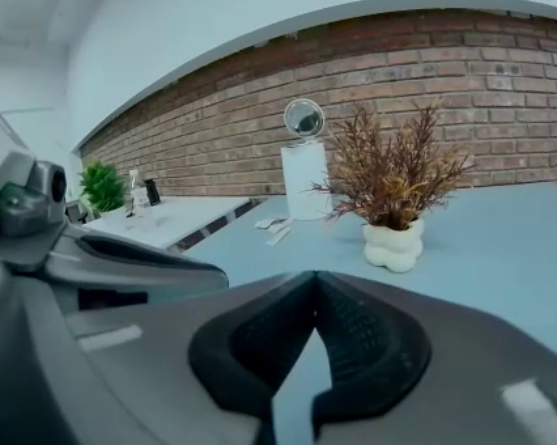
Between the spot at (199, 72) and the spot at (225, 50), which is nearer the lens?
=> the spot at (225, 50)
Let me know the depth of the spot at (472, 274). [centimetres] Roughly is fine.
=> 22 cm
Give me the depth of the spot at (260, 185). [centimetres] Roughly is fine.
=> 88 cm
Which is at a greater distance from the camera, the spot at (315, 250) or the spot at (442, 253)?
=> the spot at (315, 250)
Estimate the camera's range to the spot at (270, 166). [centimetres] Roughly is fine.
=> 82 cm
